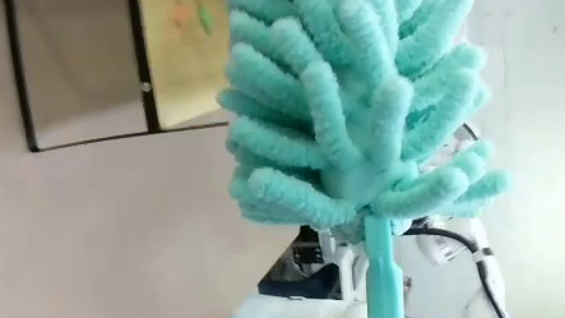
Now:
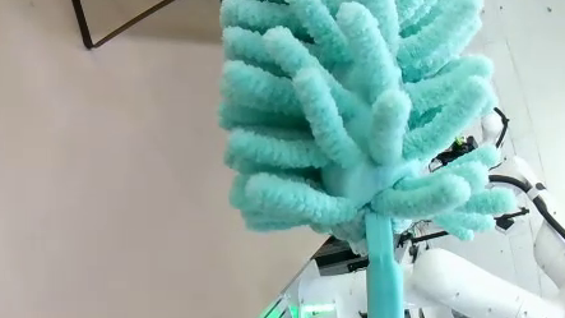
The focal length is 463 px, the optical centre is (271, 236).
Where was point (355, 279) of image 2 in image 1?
[290, 305]
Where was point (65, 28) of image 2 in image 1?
[8, 133]
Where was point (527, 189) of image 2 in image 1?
[473, 250]
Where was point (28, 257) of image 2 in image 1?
out of view
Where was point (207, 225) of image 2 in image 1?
[141, 305]
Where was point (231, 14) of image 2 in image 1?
moved
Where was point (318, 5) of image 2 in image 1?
moved
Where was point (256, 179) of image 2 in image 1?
moved
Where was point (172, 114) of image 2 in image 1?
[119, 197]
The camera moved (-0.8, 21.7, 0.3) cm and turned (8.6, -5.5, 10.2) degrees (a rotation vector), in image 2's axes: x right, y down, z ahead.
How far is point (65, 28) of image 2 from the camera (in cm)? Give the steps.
Match in image 1: (8, 133)
Lens distortion: too large to triangulate
Depth ≈ 41.0 cm
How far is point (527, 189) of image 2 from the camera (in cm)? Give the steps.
Match in image 1: (473, 250)
Lens distortion: too large to triangulate
Depth ≈ 105.1 cm
